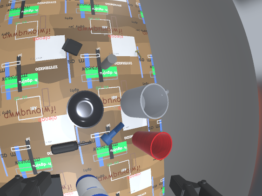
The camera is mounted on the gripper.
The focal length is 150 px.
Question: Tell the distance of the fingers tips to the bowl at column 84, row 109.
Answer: ~27 cm.

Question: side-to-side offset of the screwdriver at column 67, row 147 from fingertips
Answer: 11 cm left.

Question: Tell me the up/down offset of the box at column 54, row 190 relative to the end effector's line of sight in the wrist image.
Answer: 15 cm down.

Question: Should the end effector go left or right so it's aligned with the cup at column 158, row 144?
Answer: Right.

